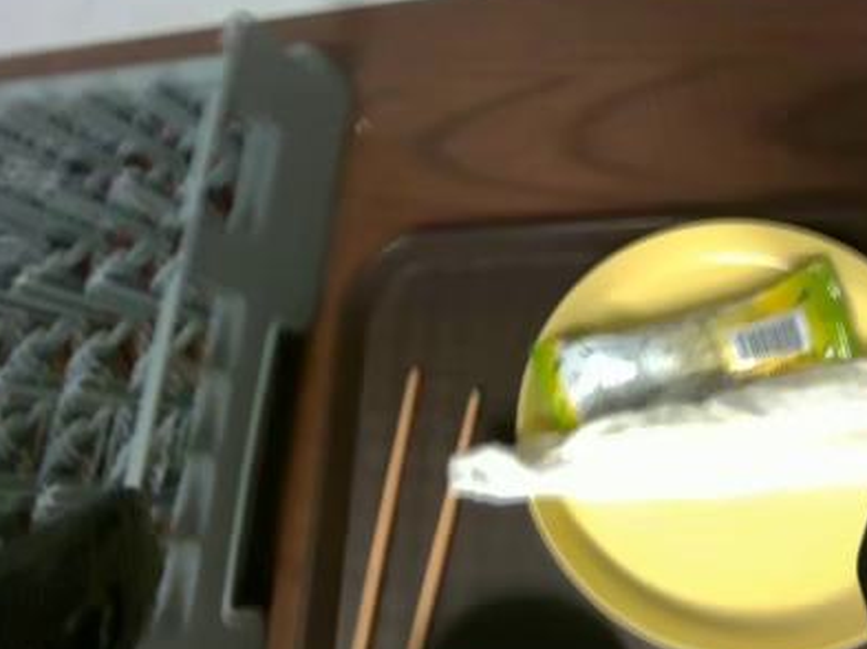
> To slip past the green-and-yellow printed wrapper without contact, should the gripper travel along the right or left part of the frame?
A. left
B. right
A
> Taking the green-and-yellow printed wrapper as zero, is the gripper's sideways error toward the camera's right or left?
A. right
B. left
B
